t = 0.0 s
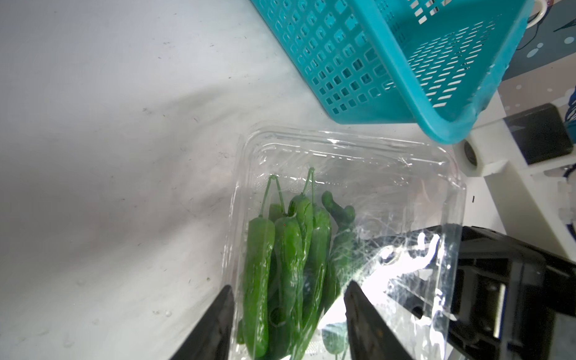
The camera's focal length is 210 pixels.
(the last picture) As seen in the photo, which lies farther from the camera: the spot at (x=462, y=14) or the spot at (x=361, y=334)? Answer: Looks like the spot at (x=462, y=14).
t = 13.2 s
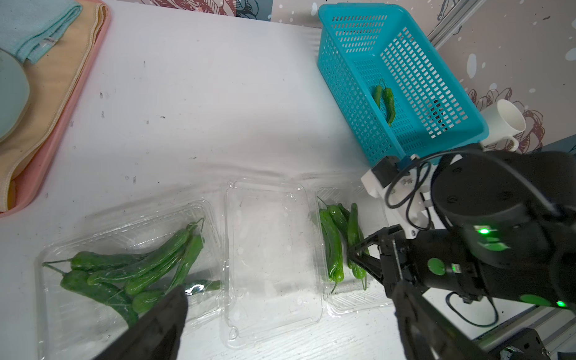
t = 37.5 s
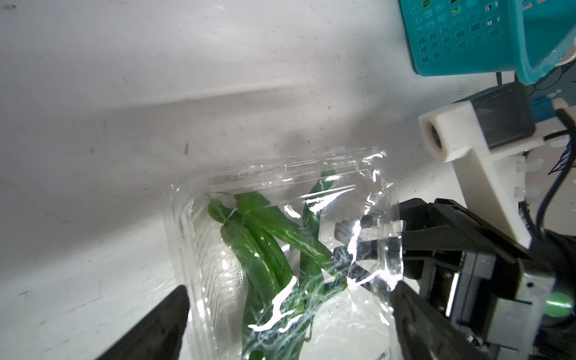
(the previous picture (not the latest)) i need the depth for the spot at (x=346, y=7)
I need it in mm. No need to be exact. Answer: I'd say 429 millimetres.
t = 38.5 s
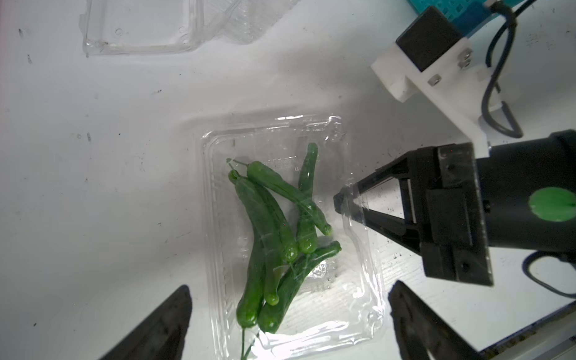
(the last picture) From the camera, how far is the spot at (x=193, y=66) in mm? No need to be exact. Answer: About 246 millimetres from the camera.
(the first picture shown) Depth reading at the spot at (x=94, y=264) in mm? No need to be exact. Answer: That's 128 millimetres.
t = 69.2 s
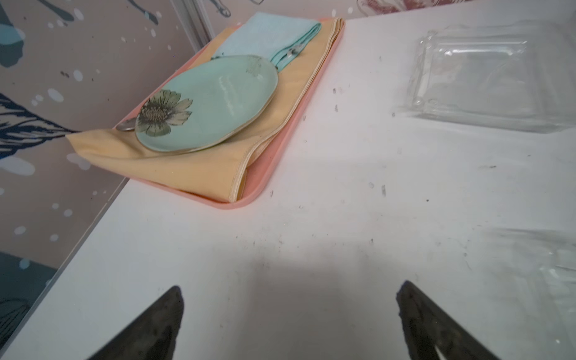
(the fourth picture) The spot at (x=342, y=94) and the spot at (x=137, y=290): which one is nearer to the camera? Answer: The spot at (x=137, y=290), I think.
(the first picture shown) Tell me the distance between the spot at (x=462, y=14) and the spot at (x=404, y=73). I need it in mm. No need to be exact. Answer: Roughly 231 millimetres in a straight line.
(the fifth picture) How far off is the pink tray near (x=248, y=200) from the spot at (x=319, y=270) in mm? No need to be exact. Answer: Around 84 millimetres.
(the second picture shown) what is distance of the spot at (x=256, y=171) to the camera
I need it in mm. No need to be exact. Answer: Looks like 365 millimetres.
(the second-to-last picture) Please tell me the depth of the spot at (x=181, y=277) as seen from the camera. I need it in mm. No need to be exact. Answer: I'd say 213 millimetres.
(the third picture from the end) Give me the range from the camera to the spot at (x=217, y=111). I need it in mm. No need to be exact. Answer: About 153 millimetres.
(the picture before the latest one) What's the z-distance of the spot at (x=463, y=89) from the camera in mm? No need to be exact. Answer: The depth is 128 millimetres.
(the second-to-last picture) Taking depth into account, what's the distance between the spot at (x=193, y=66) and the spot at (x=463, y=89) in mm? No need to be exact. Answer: Straight line: 261 millimetres.
